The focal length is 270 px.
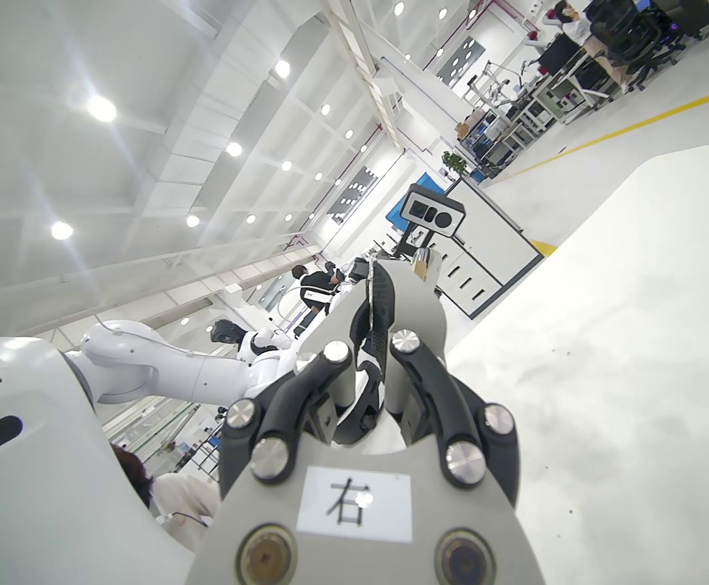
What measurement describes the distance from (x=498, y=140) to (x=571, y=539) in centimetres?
655.7

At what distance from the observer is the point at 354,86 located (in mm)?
4911

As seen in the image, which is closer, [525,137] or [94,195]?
[94,195]

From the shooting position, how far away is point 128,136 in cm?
262.5

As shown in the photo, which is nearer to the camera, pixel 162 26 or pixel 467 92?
pixel 162 26

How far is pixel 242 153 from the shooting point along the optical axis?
3.950m

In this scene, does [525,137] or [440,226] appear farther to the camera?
[525,137]

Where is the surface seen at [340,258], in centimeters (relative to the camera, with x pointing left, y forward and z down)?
(45.6, 619.7, -43.5)

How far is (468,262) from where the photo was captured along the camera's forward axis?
2.207 m

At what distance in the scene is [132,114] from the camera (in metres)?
2.471

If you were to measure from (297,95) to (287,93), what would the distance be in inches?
12.83

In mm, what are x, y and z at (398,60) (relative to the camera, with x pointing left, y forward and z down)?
(-670, 4615, -3882)

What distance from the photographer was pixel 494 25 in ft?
17.287

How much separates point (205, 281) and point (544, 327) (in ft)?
19.880

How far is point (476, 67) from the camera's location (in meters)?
5.583

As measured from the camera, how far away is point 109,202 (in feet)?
9.591

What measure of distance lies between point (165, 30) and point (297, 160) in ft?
10.067

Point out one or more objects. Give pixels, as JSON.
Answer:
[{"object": "key", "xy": [367, 308]}]
